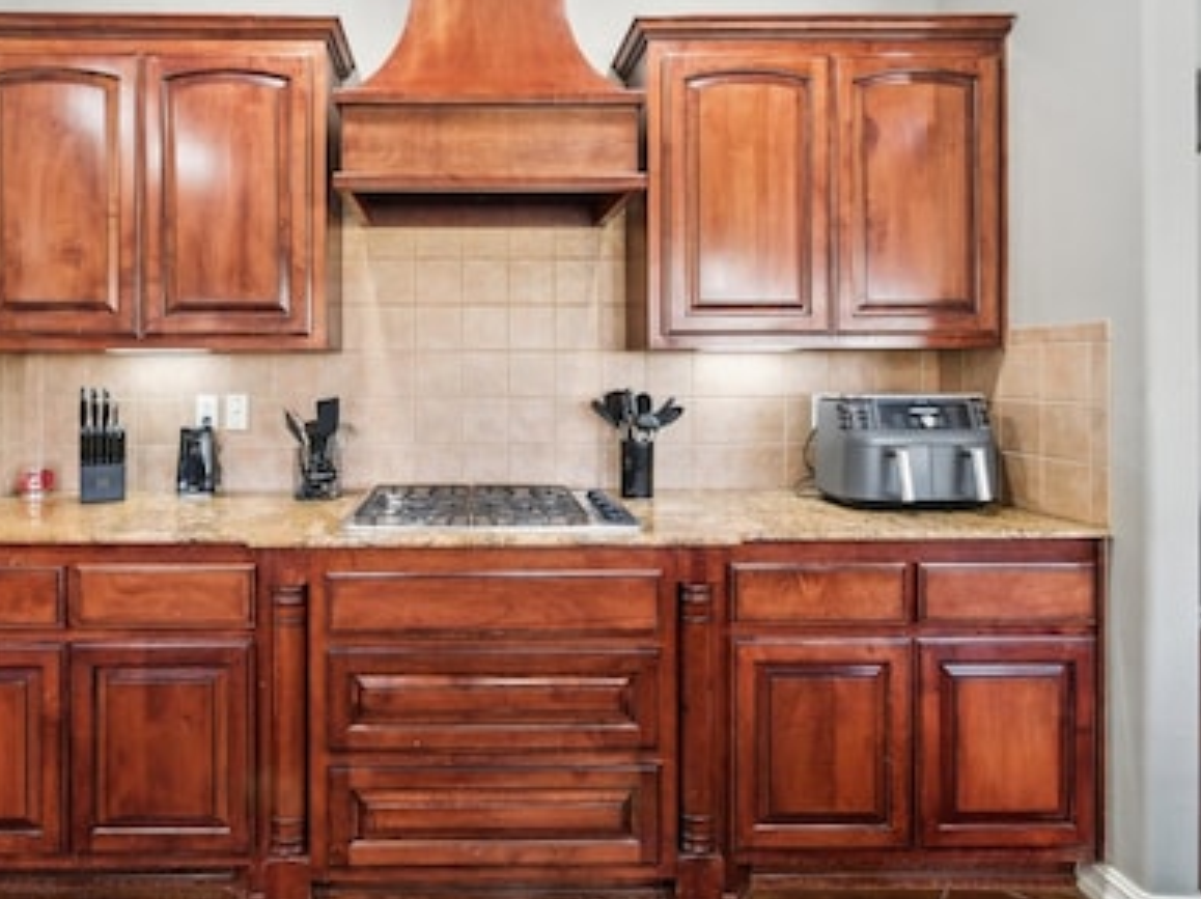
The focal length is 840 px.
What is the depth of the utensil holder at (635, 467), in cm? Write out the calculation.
Edges: (637, 437), (637, 499)
Physical size ≈ 19.2 cm
Apparent size = 499 − 437 = 62 px
Depth = focal length × physical size / apparent size = 840 × 19.2 / 62 = 260.1 cm
